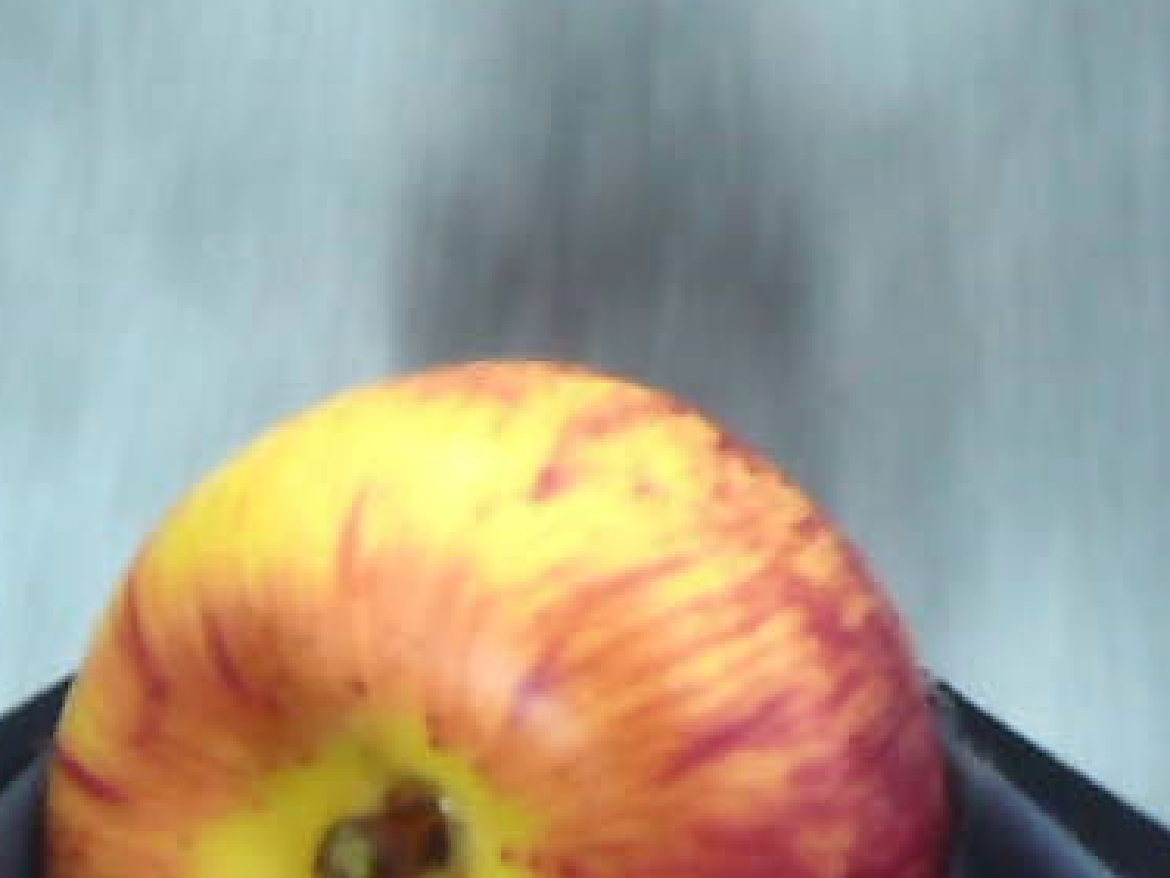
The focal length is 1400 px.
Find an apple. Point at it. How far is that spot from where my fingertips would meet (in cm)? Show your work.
Where the fingertips would meet: pixel (524, 698), depth ≈ 13.4 cm
Apple: pixel (496, 730), depth ≈ 8.9 cm
Ahead = object depth − fingertip depth = 8.9 − 13.4 = -4.5 cm
Right of the fingertips ≈ -0.2 cm
Down from the fingertips ≈ -0.7 cm
Total distance = √(ahead² + right² + down²) = √((-4.5)² + (-0.2)² + (-0.7)²) = 4.6 cm
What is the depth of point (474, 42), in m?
0.172
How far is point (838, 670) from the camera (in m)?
0.091
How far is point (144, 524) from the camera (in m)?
0.188
